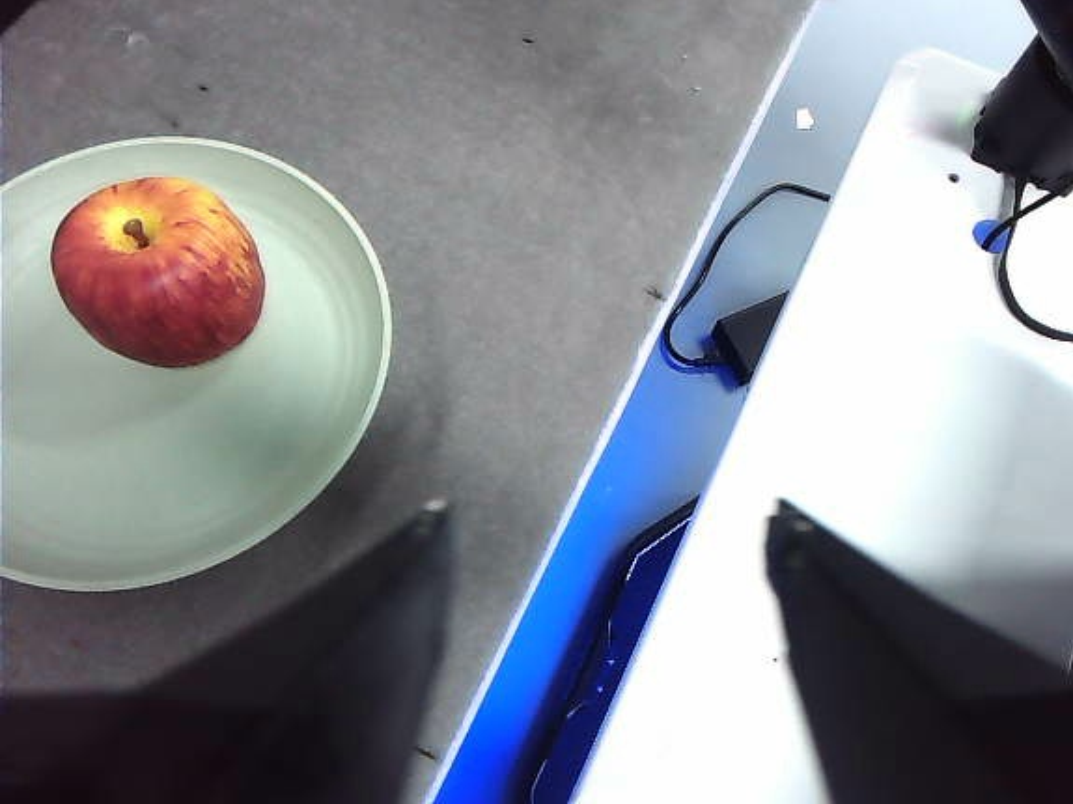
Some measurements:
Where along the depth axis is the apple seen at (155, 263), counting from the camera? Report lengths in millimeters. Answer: ~298 mm
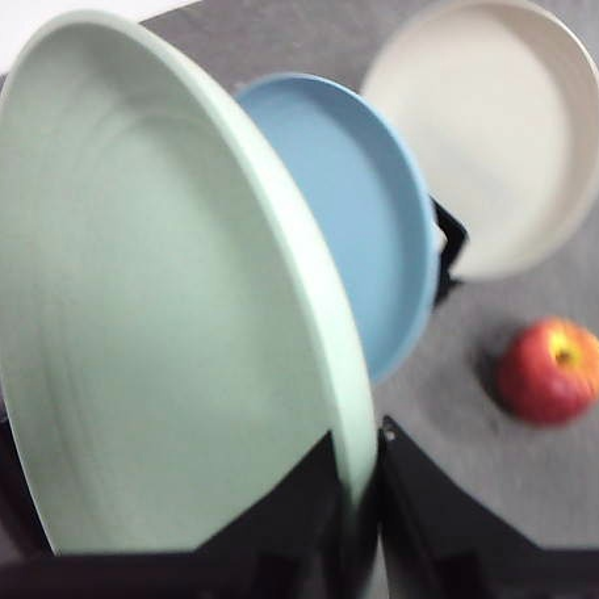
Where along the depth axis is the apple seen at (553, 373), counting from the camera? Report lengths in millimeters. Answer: ~390 mm
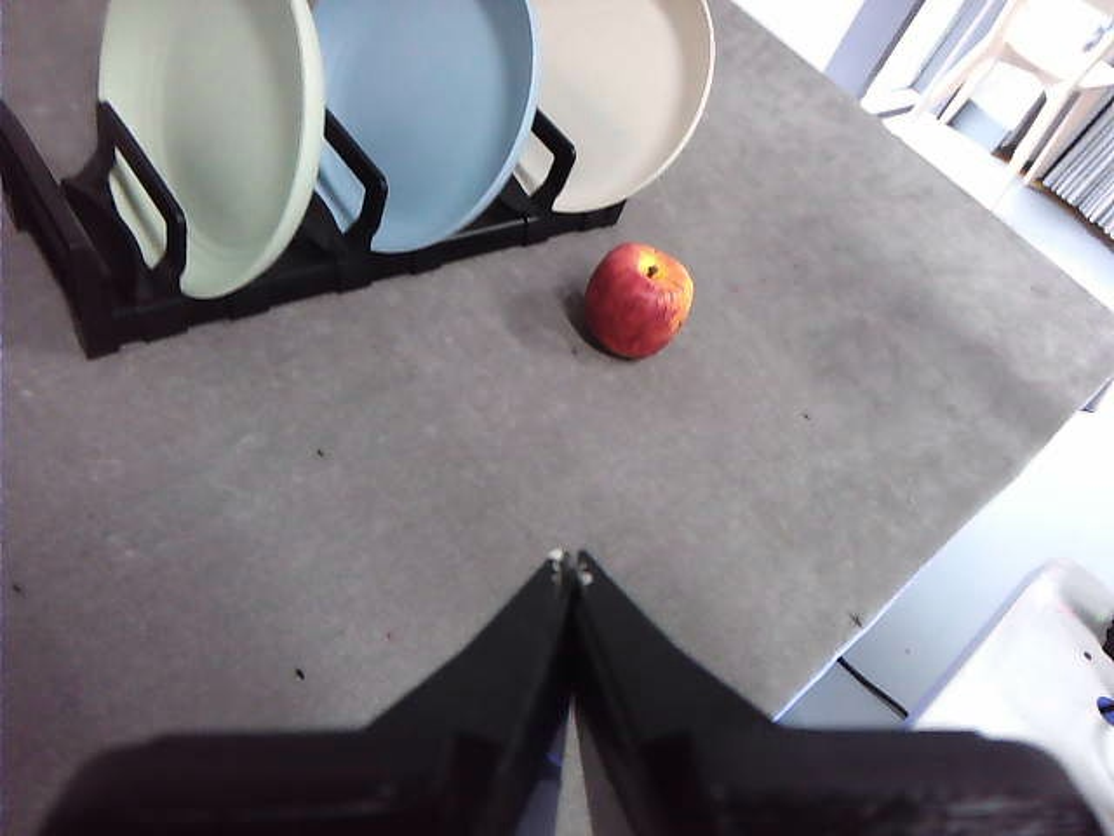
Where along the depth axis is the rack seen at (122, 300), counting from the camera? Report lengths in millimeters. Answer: ~432 mm
